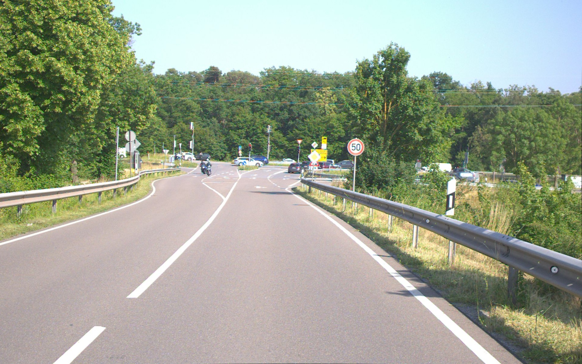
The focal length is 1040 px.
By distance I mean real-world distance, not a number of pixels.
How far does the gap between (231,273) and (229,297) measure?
8.13 feet

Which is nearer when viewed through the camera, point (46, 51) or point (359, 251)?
point (359, 251)

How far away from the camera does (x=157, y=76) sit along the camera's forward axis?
5291 cm

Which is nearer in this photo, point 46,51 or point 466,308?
point 466,308

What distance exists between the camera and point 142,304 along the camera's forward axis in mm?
10955

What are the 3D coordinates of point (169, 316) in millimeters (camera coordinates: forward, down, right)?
(10214, 1353, -1179)

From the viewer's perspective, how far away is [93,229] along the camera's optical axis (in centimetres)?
2308

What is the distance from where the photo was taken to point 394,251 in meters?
18.0

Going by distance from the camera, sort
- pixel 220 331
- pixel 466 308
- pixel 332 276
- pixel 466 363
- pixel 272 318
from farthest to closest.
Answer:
pixel 332 276 → pixel 466 308 → pixel 272 318 → pixel 220 331 → pixel 466 363

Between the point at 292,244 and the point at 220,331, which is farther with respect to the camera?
the point at 292,244

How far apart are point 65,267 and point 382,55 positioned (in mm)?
36898

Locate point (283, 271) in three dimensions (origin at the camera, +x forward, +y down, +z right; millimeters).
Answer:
(14547, 1292, -83)

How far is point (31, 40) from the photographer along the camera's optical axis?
35.5m

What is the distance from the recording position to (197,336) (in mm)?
9112

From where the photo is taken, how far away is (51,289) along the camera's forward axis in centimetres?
1228

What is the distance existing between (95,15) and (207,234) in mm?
18068

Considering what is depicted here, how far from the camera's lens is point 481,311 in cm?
1102

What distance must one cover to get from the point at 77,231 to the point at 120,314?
477 inches

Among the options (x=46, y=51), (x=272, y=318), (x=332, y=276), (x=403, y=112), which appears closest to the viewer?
(x=272, y=318)

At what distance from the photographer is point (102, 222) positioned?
25.6 meters

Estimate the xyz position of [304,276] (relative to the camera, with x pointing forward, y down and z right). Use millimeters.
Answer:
(13856, 1305, 202)

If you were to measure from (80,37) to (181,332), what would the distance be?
28007 mm

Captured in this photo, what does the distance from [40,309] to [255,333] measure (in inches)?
99.8
